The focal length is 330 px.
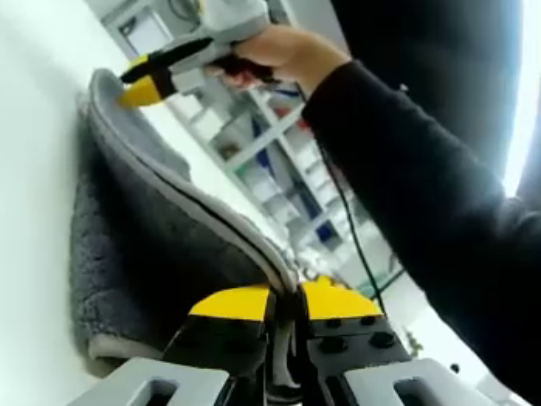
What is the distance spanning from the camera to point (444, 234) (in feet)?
0.95

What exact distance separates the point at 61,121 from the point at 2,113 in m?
0.08

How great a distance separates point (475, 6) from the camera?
1.89 m

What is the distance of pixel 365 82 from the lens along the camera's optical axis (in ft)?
1.06

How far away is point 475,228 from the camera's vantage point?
272 mm

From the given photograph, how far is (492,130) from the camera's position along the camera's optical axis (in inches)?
105.34

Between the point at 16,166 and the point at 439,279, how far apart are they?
0.35 meters

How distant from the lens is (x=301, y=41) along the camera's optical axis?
1.076 ft

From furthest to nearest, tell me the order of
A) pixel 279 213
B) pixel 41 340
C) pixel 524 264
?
pixel 279 213, pixel 524 264, pixel 41 340

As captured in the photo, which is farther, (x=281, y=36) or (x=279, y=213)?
(x=279, y=213)

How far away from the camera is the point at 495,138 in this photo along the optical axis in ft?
8.85

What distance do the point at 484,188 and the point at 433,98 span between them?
10.933 feet

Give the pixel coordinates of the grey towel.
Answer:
(151, 233)

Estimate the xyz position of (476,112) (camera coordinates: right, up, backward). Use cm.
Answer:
(203.9, 80.5, -269.7)

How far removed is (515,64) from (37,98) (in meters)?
2.96

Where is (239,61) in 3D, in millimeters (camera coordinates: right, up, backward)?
(-35, 153, -334)

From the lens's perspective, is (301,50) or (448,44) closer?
(301,50)

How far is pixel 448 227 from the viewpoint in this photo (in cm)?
28.5

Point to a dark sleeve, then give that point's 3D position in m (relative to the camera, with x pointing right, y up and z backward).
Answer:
(461,233), at (0.181, -0.037, -0.279)
